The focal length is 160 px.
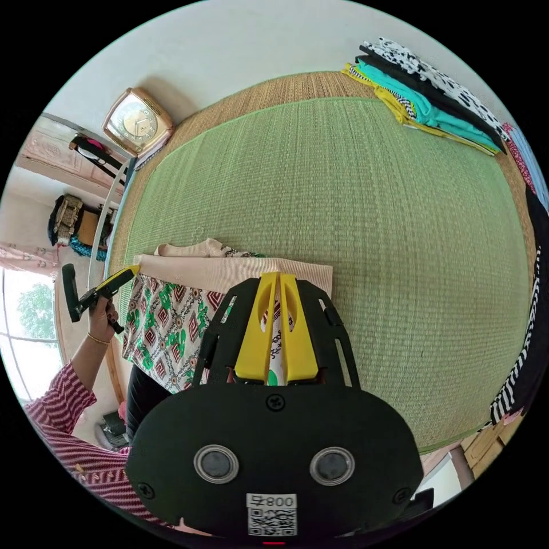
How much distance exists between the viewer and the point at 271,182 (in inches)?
8.44

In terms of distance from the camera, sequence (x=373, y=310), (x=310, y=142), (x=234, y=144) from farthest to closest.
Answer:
(x=234, y=144) > (x=310, y=142) > (x=373, y=310)

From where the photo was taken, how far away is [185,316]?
237 mm

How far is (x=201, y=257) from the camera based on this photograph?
23.8cm

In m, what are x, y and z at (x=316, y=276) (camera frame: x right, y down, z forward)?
(0.048, -0.005, 0.170)

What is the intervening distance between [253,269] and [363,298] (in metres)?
0.13

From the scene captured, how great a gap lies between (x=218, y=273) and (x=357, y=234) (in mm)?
188

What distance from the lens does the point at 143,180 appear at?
17.20 inches

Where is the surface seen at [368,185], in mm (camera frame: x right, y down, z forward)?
(124, -124, 163)

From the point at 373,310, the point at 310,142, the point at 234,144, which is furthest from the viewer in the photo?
the point at 234,144

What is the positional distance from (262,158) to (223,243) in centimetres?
16.2

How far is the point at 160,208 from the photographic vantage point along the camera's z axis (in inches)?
13.08

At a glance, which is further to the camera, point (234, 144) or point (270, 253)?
point (234, 144)

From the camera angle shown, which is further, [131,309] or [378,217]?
[131,309]

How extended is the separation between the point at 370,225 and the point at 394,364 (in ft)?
0.53

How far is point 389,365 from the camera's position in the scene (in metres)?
0.14

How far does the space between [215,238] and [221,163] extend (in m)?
0.17

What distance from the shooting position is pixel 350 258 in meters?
0.17

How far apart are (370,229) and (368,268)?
4.7cm

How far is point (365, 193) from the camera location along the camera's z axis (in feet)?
0.54

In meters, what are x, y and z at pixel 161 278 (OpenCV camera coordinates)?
(-0.223, -0.007, 0.278)

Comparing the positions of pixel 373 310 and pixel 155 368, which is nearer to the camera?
pixel 373 310

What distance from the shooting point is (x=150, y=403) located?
26.5cm
